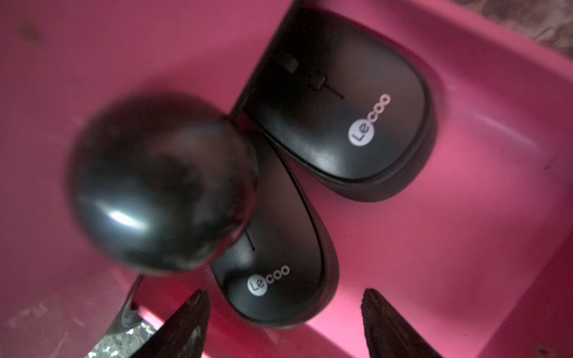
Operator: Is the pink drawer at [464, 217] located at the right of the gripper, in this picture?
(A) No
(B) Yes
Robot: B
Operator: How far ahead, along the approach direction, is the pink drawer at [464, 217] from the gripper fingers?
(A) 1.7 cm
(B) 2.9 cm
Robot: B
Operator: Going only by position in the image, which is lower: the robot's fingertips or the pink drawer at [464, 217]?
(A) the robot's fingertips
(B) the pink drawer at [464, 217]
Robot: A
